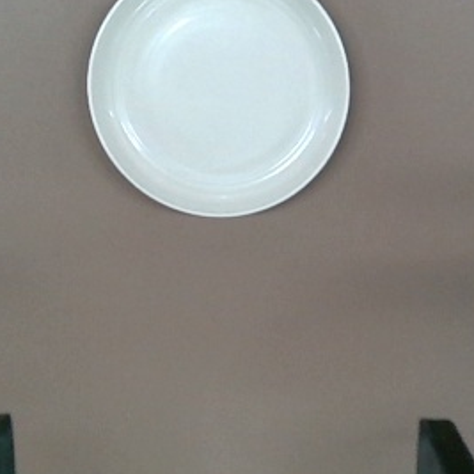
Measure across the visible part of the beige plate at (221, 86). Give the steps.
Real size ≈ 19.9 cm
Opposite edges: (87, 86), (350, 86)
Apparent size = 350 - 87 = 263 px
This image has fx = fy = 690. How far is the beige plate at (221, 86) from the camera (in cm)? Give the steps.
Distance = focal length · real size / apparent size = 690 · 19.9 / 263 = 52.2 cm
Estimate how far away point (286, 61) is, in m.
0.536
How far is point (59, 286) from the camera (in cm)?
58.3
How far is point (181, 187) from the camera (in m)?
0.552
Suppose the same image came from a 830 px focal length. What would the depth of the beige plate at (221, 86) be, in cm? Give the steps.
Distance = focal length · real size / apparent size = 830 · 19.9 / 263 = 62.8 cm
